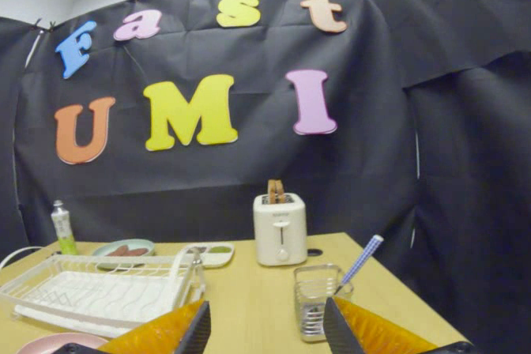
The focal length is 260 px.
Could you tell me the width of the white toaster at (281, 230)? About 12.2 centimetres across.
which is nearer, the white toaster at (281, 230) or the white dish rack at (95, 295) The white dish rack is closer.
